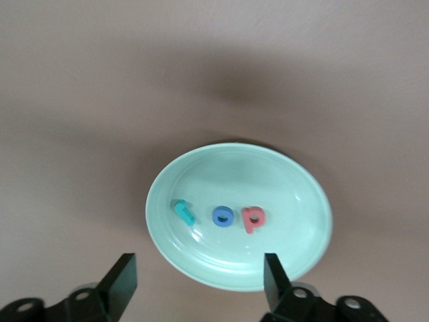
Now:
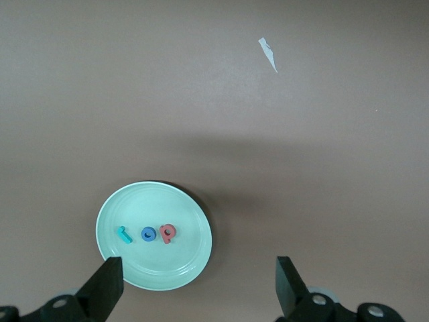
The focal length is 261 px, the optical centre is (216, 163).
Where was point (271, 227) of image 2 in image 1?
[417, 228]
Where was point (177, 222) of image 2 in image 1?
[272, 205]
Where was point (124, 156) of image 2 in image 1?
[199, 92]
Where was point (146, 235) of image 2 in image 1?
[219, 218]
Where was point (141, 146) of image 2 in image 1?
[234, 77]
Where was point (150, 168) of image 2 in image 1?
[242, 117]
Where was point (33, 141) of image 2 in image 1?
[35, 46]
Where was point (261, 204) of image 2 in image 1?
[415, 196]
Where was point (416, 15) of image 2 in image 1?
out of view
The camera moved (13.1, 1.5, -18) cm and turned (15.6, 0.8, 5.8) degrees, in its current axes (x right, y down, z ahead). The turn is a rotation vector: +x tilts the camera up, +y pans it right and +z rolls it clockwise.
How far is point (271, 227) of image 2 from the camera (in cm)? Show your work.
Same point in image 1: (417, 228)
Lens distortion: small
Corrected for the turn = (417, 228) rotated by (-15.6, -0.8, -5.8) degrees = (441, 286)
Disparity in x = 441 - 271 = 170 px
Pixels from centre = 441 - 216 = 225 px
Depth = (focal length * move right - pixels from centre * move ahead) / disparity = (261 * 13.1 - 225 * (-18)) / 170 = (3419.1 - (-4050)) / 170 = 7469.1 / 170 = 43.9 cm
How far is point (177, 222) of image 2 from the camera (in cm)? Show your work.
Same point in image 1: (272, 205)
Lens distortion: small
Corrected for the turn = (272, 205) rotated by (-15.6, -0.8, -5.8) degrees = (281, 276)
Disparity in x = 281 - 177 = 104 px
Pixels from centre = 281 - 216 = 65 px
Depth = (focal length * move right - pixels from centre * move ahead) / disparity = (261 * 13.1 - 65 * (-18)) / 104 = (3419.1 - (-1170)) / 104 = 4589.1 / 104 = 44.1 cm
